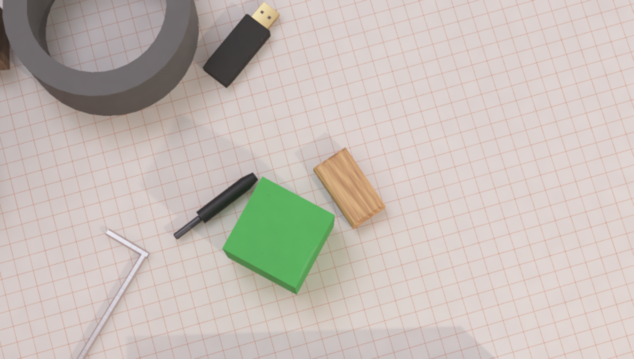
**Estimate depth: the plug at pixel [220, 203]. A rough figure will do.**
69 cm from the camera.

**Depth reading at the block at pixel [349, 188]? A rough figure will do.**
Approximately 69 cm.

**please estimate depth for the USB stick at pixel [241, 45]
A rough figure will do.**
About 71 cm from the camera.

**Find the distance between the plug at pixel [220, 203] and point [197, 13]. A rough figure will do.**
It's about 11 cm.

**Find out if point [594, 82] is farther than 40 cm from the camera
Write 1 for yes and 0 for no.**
1

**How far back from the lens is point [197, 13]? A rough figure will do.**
Its depth is about 71 cm.

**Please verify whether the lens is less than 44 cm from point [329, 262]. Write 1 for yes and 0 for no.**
0

